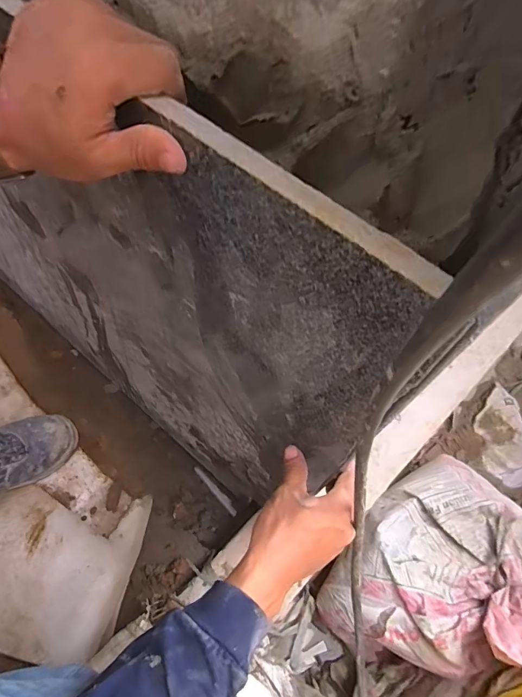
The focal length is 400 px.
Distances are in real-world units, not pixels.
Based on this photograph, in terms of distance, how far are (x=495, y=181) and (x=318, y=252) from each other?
0.08m

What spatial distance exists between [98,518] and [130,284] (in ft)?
1.38

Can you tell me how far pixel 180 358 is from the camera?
472 millimetres

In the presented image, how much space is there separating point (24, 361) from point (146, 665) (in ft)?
2.33

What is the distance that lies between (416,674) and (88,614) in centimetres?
56.2

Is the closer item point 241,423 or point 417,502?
point 241,423

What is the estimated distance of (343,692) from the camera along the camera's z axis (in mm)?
615

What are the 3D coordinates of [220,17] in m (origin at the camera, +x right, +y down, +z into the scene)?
(-0.028, -0.183, 0.288)

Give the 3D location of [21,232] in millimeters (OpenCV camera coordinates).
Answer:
(-342, -149, 588)

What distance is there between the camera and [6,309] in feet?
2.78

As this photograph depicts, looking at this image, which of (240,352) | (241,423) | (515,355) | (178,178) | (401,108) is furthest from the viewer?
(515,355)

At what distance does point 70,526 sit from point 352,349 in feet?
1.80

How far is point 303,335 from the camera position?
0.948 ft

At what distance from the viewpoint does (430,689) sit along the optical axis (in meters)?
0.57

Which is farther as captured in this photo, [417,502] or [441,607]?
[417,502]

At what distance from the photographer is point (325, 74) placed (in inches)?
10.42

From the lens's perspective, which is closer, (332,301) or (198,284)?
(332,301)

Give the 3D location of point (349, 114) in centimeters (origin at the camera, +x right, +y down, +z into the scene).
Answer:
(4.4, -11.8, 26.1)

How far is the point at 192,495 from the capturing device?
703 millimetres

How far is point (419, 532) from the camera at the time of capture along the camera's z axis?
2.223ft

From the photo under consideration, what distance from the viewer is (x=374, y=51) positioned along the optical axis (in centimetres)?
24.5

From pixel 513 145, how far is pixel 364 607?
24.11 inches

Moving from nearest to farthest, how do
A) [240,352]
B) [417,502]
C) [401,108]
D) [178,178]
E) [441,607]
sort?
1. [401,108]
2. [178,178]
3. [240,352]
4. [441,607]
5. [417,502]
